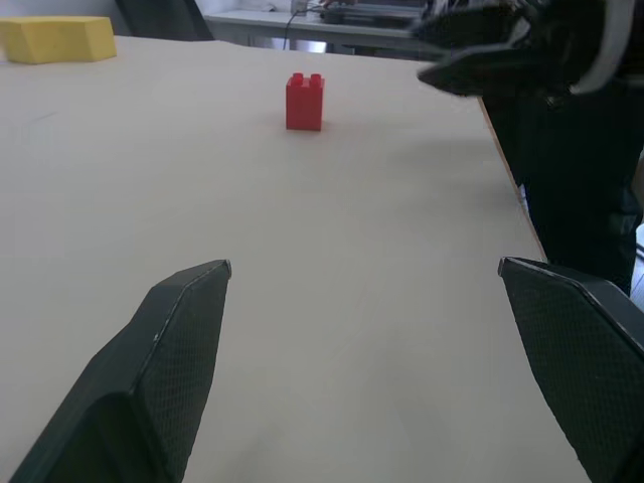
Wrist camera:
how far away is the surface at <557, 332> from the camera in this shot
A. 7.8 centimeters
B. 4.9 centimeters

A.

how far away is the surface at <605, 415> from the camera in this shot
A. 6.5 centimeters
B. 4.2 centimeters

A.

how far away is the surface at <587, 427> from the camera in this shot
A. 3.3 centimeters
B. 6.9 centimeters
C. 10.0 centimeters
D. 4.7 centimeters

B.

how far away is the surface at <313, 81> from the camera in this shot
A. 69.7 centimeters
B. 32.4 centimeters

B.

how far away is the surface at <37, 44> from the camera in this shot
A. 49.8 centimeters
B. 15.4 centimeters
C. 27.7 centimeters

A.

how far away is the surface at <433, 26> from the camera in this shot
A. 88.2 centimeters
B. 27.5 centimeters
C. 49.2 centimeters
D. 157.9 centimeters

B.

